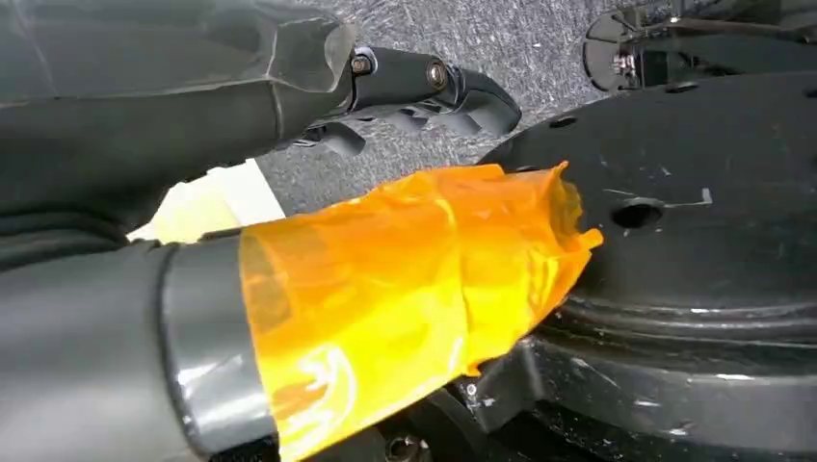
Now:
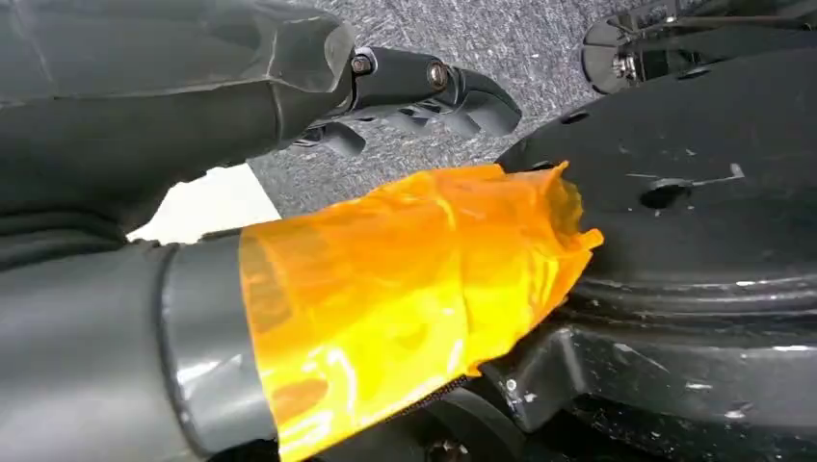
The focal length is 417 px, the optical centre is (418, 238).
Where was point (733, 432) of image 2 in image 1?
[677, 446]
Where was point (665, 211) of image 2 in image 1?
[634, 231]
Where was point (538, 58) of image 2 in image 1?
[539, 47]
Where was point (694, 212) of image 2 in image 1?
[661, 234]
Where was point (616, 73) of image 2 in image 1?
[615, 70]
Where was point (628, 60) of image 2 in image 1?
[629, 58]
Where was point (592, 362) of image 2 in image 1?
[551, 372]
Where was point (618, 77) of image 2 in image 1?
[617, 74]
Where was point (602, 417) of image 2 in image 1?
[560, 421]
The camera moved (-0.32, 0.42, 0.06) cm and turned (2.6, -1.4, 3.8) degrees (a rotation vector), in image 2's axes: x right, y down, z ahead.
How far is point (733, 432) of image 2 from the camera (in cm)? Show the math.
In image 1: (677, 446)
Lens distortion: small
With the camera's turn undone = (677, 446) rotated by (-2.6, 1.4, -3.8) degrees = (712, 455)
Parallax in y = 455 - 432 = 23 px
Pixels from centre = 455 - 238 = 217 px
Depth = (focal length * move down - pixels from centre * move ahead) / parallax = (417 * 0.42 - 217 * 0.06) / 23 = (175.14 - 13.02) / 23 = 162.12 / 23 = 7.0 cm
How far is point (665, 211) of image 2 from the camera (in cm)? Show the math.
In image 1: (634, 231)
Lens distortion: small
With the camera's turn undone = (634, 231) rotated by (-2.6, 1.4, -3.8) degrees = (647, 235)
Parallax in y = 235 - 211 = 24 px
Pixels from centre = 235 - 238 = -3 px
Depth = (focal length * move down - pixels from centre * move ahead) / parallax = (417 * 0.42 - (-3) * 0.06) / 24 = (175.14 - (-0.18)) / 24 = 175.32 / 24 = 7.3 cm
